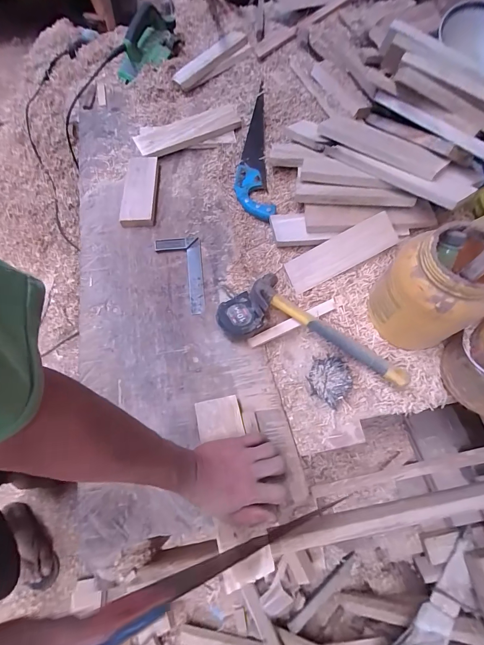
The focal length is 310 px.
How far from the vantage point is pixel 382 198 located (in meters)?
0.647

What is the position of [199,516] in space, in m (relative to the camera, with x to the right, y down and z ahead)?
(-0.066, 0.299, 0.478)

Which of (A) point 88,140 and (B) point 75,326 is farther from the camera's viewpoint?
(B) point 75,326

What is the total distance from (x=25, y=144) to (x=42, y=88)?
0.246 m

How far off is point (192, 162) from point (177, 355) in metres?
0.516

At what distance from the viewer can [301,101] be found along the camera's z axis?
81.1 centimetres

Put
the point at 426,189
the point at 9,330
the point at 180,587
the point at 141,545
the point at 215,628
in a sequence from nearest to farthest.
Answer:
1. the point at 9,330
2. the point at 180,587
3. the point at 141,545
4. the point at 426,189
5. the point at 215,628

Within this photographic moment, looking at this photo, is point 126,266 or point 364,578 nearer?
point 126,266

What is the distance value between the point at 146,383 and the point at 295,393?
276mm

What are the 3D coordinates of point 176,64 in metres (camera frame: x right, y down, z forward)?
(-0.182, -0.717, 0.837)

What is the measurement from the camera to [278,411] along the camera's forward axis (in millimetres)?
551

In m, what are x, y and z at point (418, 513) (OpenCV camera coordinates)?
(0.291, 0.315, 0.522)

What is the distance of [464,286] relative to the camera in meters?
0.425

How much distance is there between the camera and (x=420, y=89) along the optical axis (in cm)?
63.2

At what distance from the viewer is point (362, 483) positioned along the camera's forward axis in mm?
545

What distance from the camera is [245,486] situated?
0.442m

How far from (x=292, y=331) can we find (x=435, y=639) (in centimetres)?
80.7

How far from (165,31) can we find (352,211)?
73.2 cm

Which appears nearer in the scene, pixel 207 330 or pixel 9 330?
pixel 9 330

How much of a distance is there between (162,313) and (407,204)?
55.0 centimetres

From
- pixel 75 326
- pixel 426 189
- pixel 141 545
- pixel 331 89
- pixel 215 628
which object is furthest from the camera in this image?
pixel 75 326

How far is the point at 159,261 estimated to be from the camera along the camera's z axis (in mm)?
667

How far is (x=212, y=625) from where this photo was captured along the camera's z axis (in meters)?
0.889
